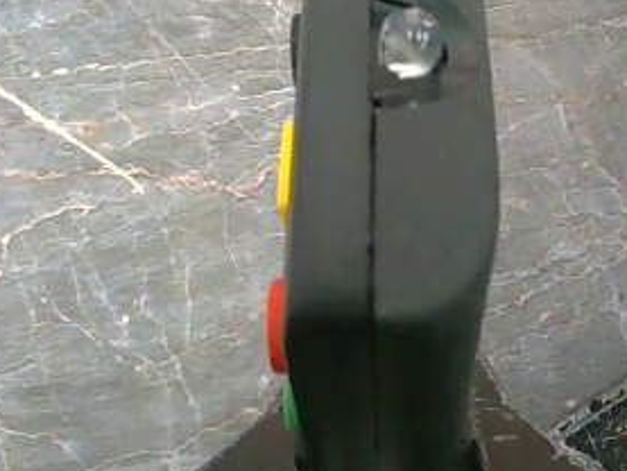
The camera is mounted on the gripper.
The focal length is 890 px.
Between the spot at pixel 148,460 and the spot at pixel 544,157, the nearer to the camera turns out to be the spot at pixel 148,460.
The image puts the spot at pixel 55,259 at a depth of 0.254 m.
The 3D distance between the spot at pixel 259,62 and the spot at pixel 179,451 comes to 0.129 m.
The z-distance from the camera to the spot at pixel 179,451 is 0.229 m.
